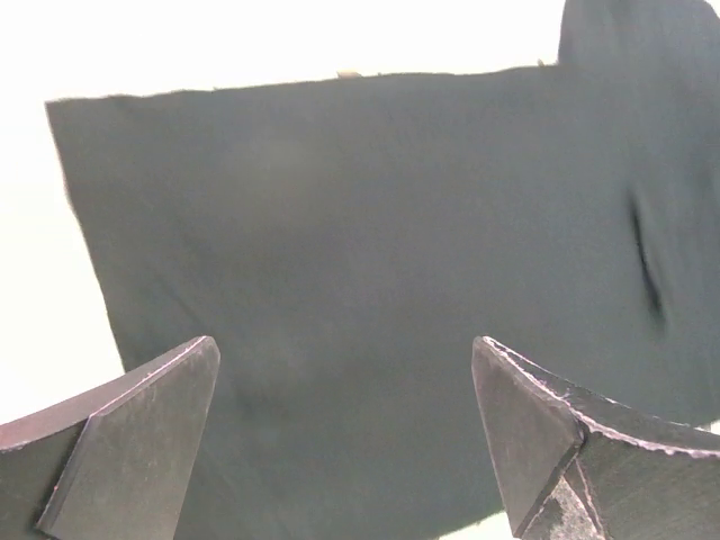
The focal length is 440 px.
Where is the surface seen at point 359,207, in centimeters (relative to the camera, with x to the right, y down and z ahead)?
(-0.6, -4.8, 31.8)

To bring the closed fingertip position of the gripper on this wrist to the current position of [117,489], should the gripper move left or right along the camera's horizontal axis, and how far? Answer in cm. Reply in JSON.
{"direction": "left", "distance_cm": 4.2}

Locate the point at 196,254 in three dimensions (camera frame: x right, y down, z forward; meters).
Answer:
(-0.112, -0.012, 0.286)

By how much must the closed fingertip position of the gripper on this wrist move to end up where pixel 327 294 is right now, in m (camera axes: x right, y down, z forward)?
(-0.019, -0.010, 0.158)

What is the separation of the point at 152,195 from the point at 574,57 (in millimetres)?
362

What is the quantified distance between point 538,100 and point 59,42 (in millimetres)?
351

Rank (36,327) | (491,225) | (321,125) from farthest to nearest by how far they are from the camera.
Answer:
(491,225)
(321,125)
(36,327)

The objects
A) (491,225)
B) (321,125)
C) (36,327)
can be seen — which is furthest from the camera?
(491,225)

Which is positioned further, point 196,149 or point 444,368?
point 444,368

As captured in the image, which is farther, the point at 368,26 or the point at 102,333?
the point at 368,26

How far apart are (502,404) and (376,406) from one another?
0.203 meters

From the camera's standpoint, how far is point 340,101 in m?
0.320

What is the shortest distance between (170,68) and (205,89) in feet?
0.084

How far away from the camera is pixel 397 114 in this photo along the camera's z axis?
33.1cm

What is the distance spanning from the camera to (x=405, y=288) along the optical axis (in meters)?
0.321

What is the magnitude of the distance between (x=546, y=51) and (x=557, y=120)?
0.062 metres

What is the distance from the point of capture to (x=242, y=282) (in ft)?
0.958

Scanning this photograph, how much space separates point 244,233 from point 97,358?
118 millimetres

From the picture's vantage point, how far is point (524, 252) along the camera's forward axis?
350mm

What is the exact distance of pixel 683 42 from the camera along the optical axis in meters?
0.415

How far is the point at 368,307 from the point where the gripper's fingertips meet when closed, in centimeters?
16.5

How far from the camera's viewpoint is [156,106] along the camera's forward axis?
287mm

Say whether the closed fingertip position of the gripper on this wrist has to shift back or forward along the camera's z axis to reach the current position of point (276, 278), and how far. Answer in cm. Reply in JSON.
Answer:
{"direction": "forward", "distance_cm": 15.0}

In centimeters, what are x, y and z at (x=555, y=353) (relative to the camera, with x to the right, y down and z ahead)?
(15.1, 6.4, 35.0)

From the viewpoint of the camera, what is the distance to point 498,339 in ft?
1.109

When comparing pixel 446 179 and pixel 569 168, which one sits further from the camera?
pixel 569 168

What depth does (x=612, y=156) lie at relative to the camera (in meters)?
0.382
